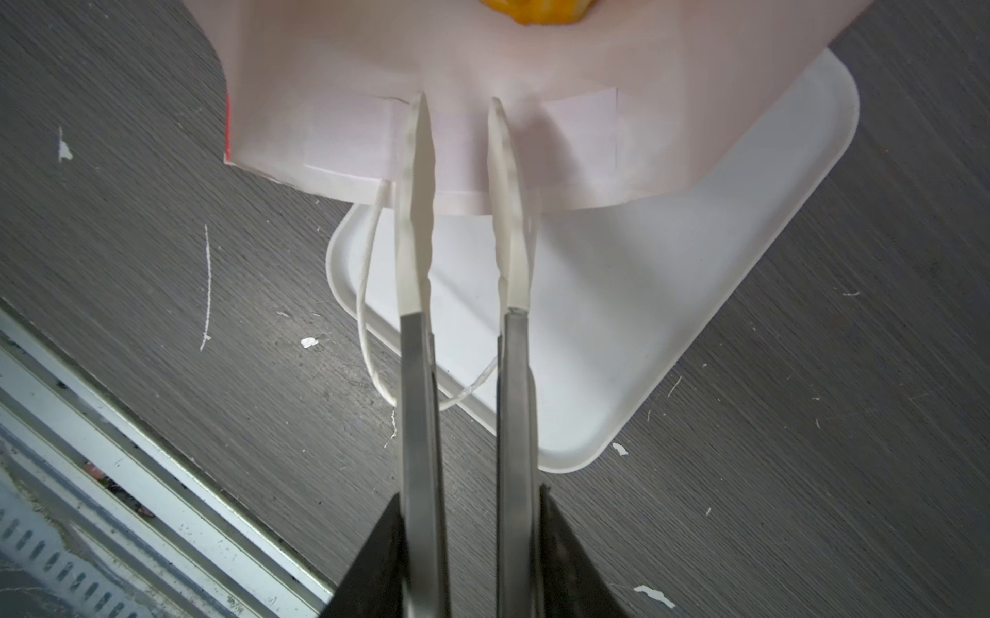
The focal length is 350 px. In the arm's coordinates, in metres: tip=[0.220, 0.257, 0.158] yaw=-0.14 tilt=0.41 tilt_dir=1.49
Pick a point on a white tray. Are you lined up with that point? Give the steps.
White tray: pixel (641, 267)
Spot straight below the gripper: (473, 378)
Offset right in the image ≈ 0.113 m
Offset up in the image ≈ 0.071 m
Image right, in the arm's axes = (cos(yaw), sin(yaw)) = (cos(-0.14), sin(-0.14)) = (0.990, -0.140)
Image up, in the arm's axes = (-sin(yaw), cos(yaw)) = (0.140, 0.990)
Move = offset right × image right + offset up × image up = 0.113 × (0.990, -0.140) + 0.071 × (0.140, 0.990) = (0.122, 0.054) m
Goal = tip + move = (0.220, 0.257) + (0.122, 0.054) = (0.342, 0.311) m
Length of the move = √(0.122² + 0.054²) = 0.133 m
Lined up (within 0.02 m)? 0.133 ≥ 0.02, so no
